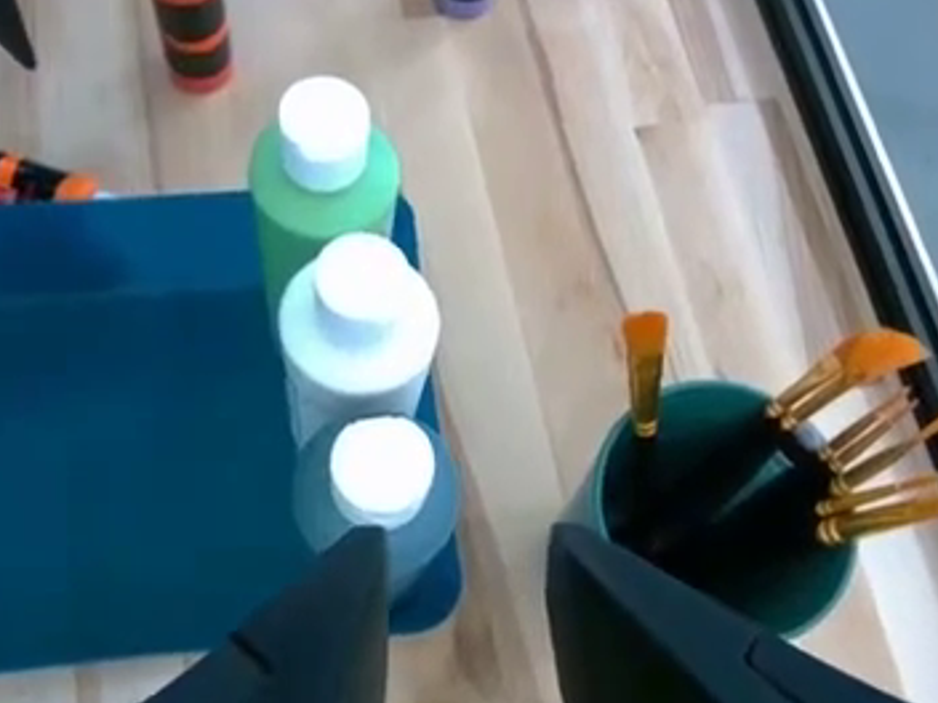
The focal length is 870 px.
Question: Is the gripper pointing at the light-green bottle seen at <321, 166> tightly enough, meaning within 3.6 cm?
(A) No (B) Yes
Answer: A

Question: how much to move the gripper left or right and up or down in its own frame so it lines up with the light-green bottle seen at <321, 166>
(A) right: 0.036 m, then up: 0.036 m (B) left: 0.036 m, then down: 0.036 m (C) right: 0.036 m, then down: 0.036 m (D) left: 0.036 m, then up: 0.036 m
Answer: D

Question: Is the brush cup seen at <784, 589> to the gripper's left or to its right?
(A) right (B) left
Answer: A

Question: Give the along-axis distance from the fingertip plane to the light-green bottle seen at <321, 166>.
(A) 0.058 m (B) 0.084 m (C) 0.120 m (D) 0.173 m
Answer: D

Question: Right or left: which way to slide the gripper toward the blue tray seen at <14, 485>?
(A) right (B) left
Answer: B

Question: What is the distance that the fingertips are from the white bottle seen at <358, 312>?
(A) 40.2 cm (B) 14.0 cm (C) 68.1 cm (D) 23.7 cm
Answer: B

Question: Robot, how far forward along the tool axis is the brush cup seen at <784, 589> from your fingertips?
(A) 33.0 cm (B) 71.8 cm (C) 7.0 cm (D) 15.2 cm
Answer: D

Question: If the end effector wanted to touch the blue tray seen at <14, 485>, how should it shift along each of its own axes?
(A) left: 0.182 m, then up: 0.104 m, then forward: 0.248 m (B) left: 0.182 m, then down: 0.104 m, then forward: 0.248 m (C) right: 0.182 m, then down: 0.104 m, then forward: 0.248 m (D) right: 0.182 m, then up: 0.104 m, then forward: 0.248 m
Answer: B

